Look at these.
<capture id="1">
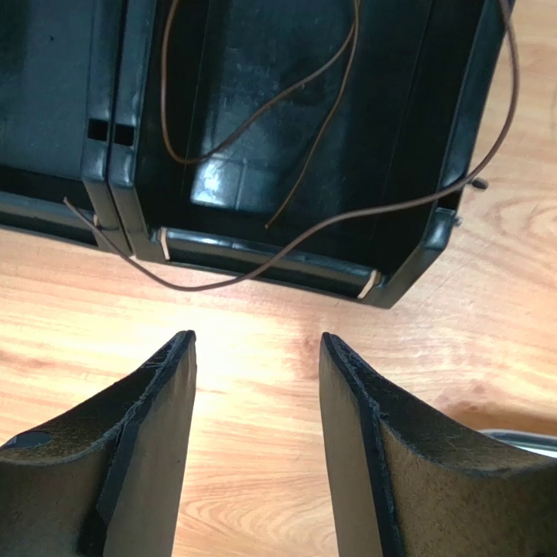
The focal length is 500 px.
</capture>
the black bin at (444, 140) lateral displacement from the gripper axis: 6.2 centimeters right
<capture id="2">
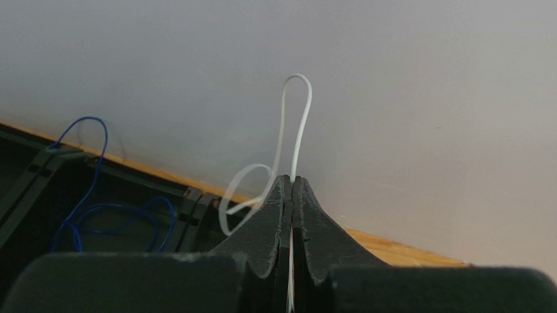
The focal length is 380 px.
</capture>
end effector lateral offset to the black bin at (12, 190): 21.2 centimeters left
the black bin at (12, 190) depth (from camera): 28.1 centimeters
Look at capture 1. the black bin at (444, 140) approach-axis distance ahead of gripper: 6.4 centimeters
